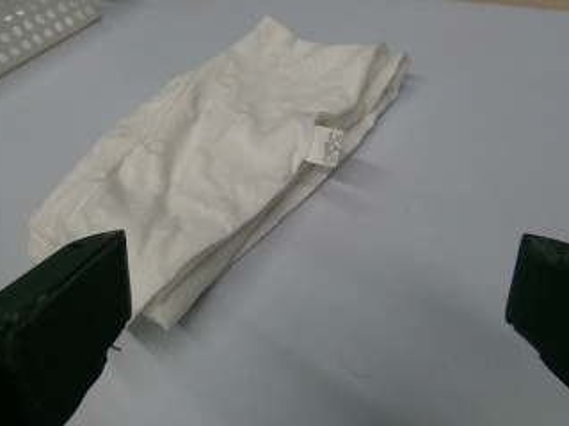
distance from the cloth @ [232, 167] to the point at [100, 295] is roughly 15.9 centimeters
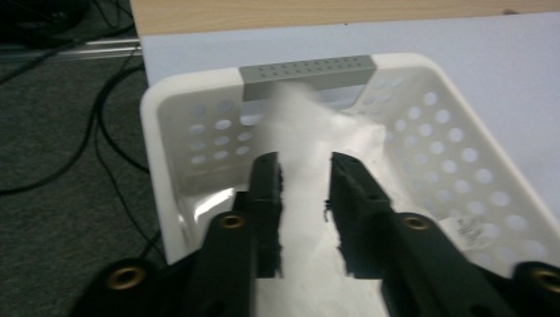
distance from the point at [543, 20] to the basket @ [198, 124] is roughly 53.4 centimeters
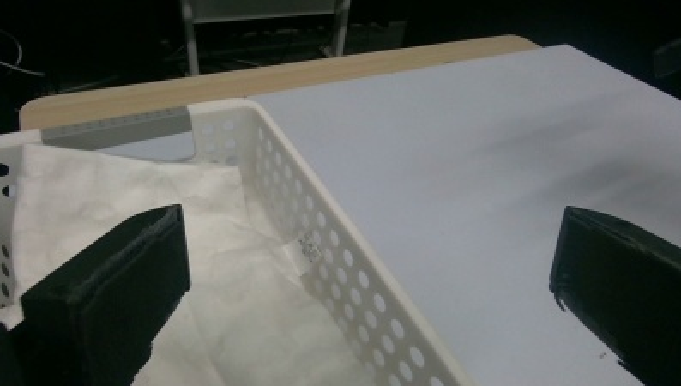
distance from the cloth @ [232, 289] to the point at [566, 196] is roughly 31.6 centimeters
